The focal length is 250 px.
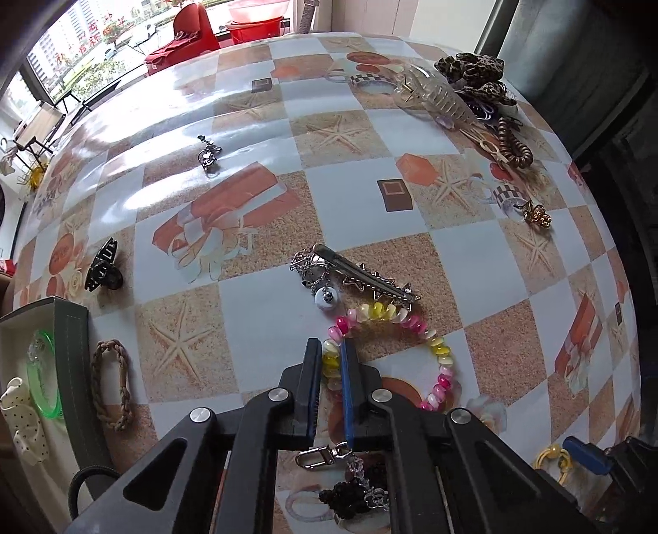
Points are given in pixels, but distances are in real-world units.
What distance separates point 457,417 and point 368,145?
18.1 cm

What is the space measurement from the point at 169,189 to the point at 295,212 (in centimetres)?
10.4

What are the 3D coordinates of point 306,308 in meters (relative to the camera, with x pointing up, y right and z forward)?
(-0.015, -0.013, 0.136)

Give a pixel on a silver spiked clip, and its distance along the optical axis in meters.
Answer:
[361,275], 0.136 meters

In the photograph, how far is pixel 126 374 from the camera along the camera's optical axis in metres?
0.114

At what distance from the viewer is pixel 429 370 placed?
0.128 metres

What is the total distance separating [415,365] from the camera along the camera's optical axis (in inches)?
5.09

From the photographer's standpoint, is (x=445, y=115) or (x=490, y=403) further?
(x=445, y=115)

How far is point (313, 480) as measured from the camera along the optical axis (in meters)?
0.108

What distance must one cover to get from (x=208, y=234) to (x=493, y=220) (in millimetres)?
201

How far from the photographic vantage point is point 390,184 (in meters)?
0.161

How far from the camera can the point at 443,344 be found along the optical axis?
13.2 cm

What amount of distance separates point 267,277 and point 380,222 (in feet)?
0.248

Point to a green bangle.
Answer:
(38, 371)

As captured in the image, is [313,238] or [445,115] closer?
[313,238]

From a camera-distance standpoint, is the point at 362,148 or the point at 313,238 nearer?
the point at 313,238

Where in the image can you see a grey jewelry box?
(69, 361)

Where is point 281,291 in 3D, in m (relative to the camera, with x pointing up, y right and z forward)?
(-0.006, -0.028, 0.137)

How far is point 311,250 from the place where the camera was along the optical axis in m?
0.144

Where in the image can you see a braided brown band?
(113, 383)

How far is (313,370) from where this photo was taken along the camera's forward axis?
9.6cm

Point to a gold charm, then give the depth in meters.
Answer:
(536, 213), 0.162 meters

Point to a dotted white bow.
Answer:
(20, 418)
